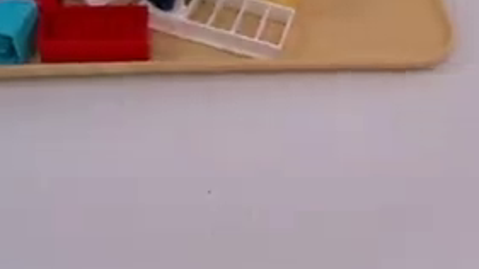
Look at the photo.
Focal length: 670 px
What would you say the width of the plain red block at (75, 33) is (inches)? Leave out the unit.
1.3

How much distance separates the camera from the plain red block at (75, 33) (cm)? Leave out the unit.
39.5

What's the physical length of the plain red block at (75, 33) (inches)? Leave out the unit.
2.5

